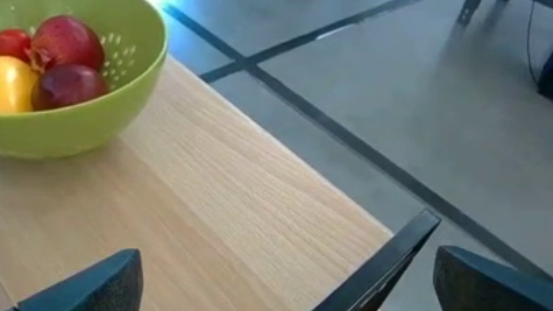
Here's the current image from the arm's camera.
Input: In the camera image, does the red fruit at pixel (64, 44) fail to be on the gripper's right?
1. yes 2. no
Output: 1
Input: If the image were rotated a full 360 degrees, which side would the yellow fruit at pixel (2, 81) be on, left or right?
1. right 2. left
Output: 2
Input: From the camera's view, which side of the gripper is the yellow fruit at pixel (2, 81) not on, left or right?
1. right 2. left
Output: 1
